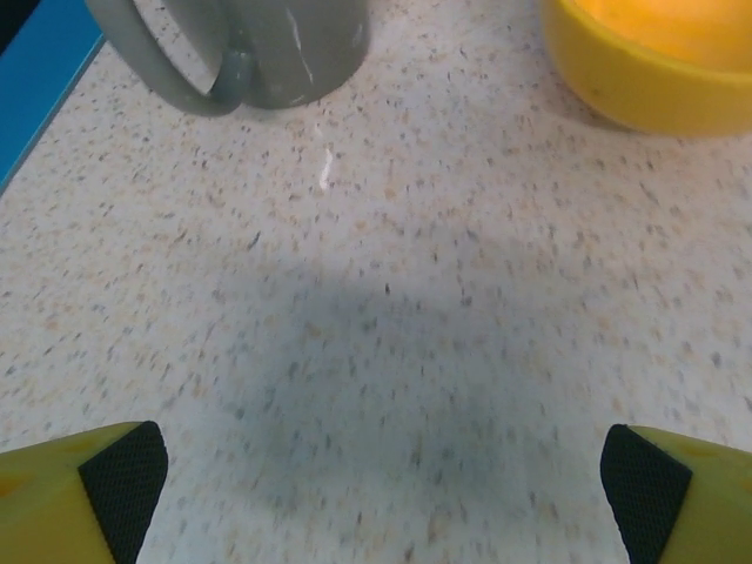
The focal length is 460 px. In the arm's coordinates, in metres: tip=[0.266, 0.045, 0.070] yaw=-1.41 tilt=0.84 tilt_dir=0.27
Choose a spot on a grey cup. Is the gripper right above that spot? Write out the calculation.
Grey cup: at (247, 47)
Going straight down, the gripper lands at: (405, 452)
Gap right in the image ≈ -0.053 m
Gap up in the image ≈ 0.138 m
Image right, in the arm's axes = (cos(yaw), sin(yaw)) = (cos(-1.41), sin(-1.41)) = (0.160, -0.987)
Image up, in the arm's axes = (-sin(yaw), cos(yaw)) = (0.987, 0.160)
Move = gap right × image right + gap up × image up = -0.053 × (0.160, -0.987) + 0.138 × (0.987, 0.160) = (0.128, 0.074) m
Target = tip + move = (0.266, 0.045) + (0.128, 0.074) = (0.394, 0.119) m
Distance to move = √(0.128² + 0.074²) = 0.148 m
Lined up (within 0.02 m)? 0.148 ≥ 0.02, so no
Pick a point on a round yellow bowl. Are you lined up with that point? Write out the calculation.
Round yellow bowl: at (658, 59)
Going straight down, the gripper lands at: (405, 452)
Gap right in the image ≈ 0.071 m
Gap up in the image ≈ 0.093 m
Image right, in the arm's axes = (cos(yaw), sin(yaw)) = (cos(-1.41), sin(-1.41)) = (0.160, -0.987)
Image up, in the arm's axes = (-sin(yaw), cos(yaw)) = (0.987, 0.160)
Move = gap right × image right + gap up × image up = 0.071 × (0.160, -0.987) + 0.093 × (0.987, 0.160) = (0.103, -0.055) m
Target = tip + move = (0.266, 0.045) + (0.103, -0.055) = (0.369, -0.010) m
Distance to move = √(0.103² + (-0.055)²) = 0.117 m
Lined up (within 0.02 m)? 0.117 ≥ 0.02, so no
